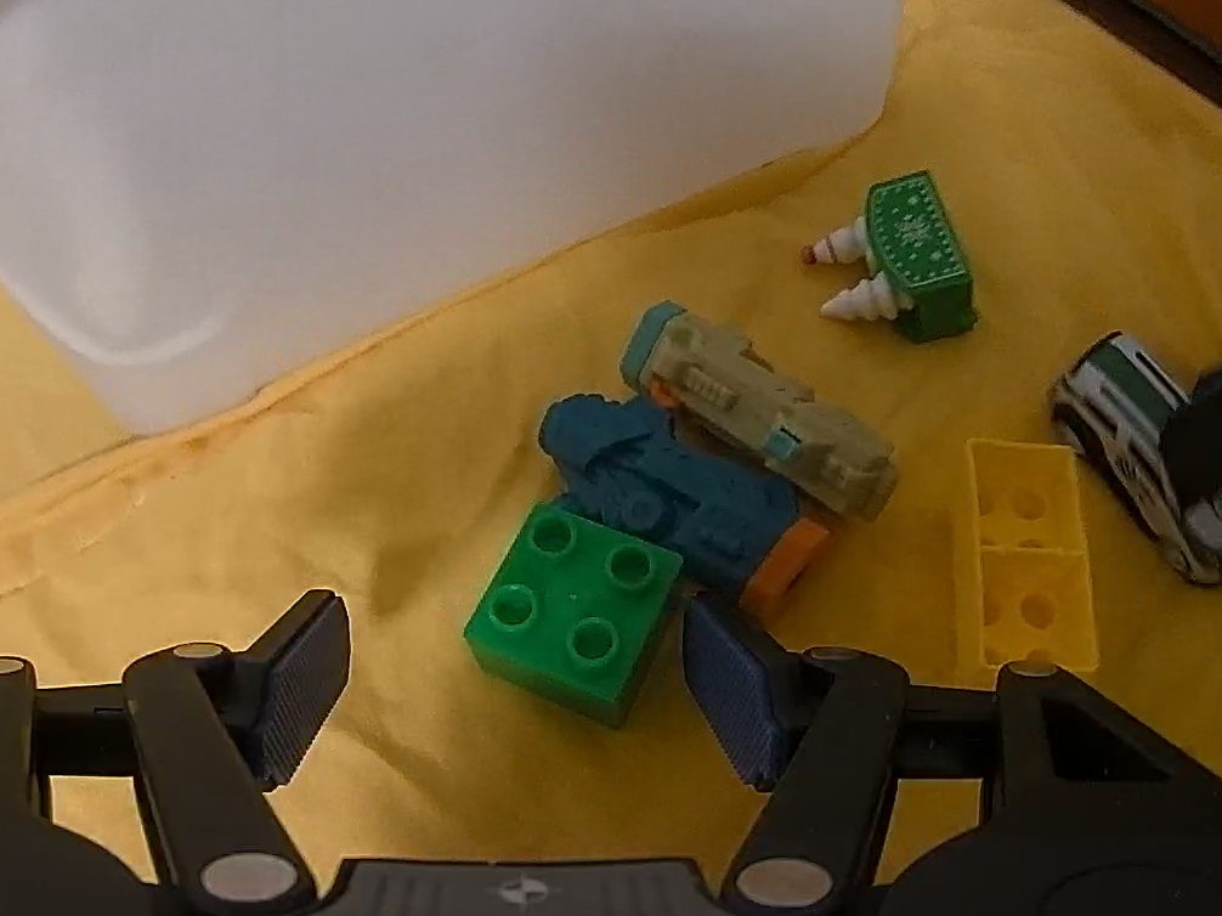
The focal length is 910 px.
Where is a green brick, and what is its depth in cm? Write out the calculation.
Pixel: (573, 612)
Edge pixels: (494, 573), (655, 646)
Apparent span = √((655 - 494)² + (646 - 573)²) = 177 px
Actual span ≈ 3.0 cm
Depth = focal length · actual span / apparent span = 910 · 3.0 / 177 = 15.4 cm
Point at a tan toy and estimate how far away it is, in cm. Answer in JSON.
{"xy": [764, 412], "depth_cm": 15.9}
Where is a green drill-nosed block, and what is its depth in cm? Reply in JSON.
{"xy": [909, 260], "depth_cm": 17.3}
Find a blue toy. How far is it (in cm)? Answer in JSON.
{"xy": [672, 491], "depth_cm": 15.6}
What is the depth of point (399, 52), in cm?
14.6
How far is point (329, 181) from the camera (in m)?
0.161
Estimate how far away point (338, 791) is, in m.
0.145
